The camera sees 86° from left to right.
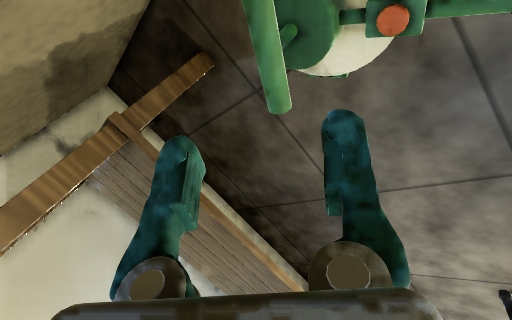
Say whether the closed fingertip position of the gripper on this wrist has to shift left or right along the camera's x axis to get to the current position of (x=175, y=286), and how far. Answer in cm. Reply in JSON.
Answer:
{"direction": "left", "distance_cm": 2.2}

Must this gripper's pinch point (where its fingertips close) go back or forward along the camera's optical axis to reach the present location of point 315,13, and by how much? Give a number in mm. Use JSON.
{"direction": "forward", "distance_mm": 97}

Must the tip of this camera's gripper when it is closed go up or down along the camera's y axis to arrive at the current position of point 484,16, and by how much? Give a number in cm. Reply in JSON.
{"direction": "up", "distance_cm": 19.7}

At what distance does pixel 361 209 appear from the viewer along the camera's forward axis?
0.249 ft

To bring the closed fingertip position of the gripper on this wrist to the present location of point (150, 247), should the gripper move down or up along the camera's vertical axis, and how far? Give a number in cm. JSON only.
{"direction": "down", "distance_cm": 3.3}

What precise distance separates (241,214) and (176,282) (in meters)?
1.177

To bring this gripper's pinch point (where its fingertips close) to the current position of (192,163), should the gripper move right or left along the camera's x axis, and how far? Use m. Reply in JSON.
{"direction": "left", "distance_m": 0.028}

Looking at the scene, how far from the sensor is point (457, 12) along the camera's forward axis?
190 mm

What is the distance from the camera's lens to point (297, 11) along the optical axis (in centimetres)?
22.6

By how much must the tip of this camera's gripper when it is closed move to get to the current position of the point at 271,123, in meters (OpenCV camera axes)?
(0.040, -0.092, 0.613)

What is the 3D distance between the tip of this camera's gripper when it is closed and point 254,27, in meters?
0.110

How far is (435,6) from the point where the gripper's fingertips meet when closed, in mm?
177

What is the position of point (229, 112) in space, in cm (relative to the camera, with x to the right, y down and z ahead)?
(-7.6, -13.7, 78.5)

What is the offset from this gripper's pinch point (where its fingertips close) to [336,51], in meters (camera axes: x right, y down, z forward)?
(0.082, -0.106, 0.161)

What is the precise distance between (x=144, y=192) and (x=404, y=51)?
2.077ft

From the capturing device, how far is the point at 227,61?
660 millimetres

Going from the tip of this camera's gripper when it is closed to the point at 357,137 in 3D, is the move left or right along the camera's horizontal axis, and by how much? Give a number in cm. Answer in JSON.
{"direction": "right", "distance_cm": 3.5}

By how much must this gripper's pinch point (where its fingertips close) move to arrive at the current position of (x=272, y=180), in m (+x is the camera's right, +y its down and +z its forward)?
(0.054, 0.076, 0.799)

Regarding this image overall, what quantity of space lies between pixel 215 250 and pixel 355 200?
2.347ft

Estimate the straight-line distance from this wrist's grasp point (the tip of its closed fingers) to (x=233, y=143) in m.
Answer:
0.763
